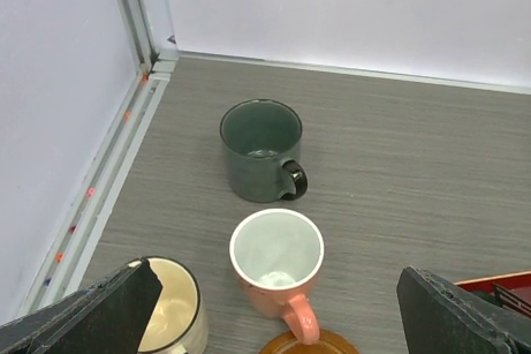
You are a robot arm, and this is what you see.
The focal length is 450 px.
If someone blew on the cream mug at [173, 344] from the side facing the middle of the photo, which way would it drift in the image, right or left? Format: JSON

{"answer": "left"}

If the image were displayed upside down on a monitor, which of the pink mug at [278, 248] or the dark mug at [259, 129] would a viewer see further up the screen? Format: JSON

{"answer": "the pink mug"}

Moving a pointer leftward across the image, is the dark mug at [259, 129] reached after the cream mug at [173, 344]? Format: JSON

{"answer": "no"}

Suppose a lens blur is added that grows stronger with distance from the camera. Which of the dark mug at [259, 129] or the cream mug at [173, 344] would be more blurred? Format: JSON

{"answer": "the dark mug"}

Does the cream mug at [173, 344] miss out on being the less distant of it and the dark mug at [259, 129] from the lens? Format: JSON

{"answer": "no"}

